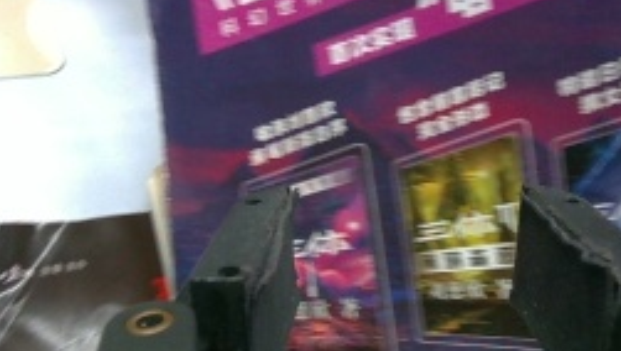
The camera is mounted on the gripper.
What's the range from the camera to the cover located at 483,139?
15.1 cm
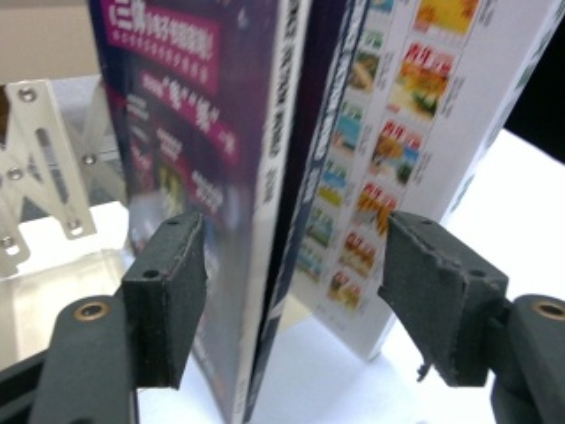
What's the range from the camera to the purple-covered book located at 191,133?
16.3 cm
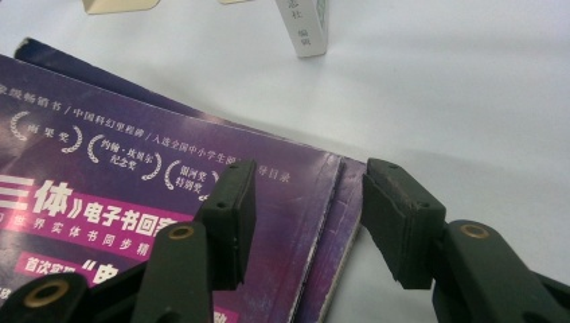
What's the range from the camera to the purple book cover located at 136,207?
12.0 cm
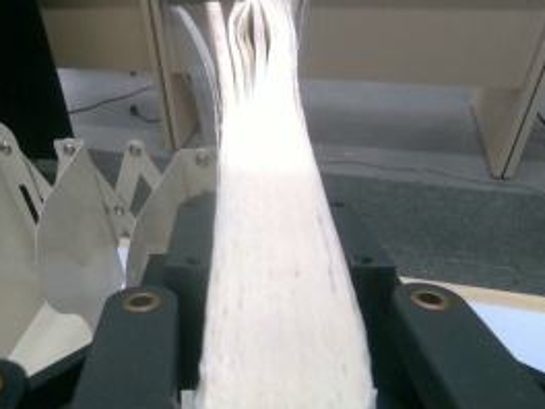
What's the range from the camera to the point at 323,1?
135.4 cm
